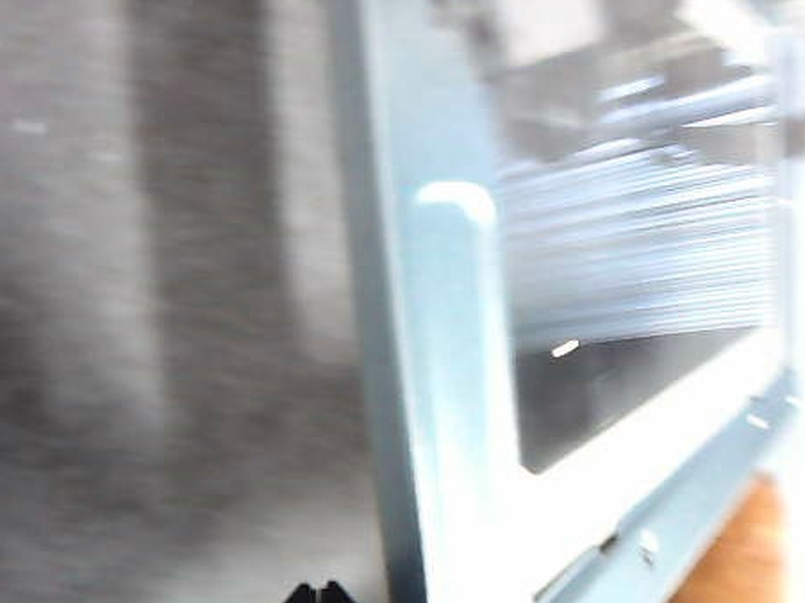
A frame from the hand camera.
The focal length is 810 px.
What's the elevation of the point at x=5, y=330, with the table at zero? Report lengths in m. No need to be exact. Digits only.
0.00
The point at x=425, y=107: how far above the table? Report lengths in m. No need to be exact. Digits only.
0.04
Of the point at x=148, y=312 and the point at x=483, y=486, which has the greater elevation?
point at x=483, y=486
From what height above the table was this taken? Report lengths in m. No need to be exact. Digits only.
0.10
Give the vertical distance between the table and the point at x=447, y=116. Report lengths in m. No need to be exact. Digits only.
0.04
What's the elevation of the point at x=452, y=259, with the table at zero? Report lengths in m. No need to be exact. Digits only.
0.05
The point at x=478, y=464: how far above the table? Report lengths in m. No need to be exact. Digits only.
0.05
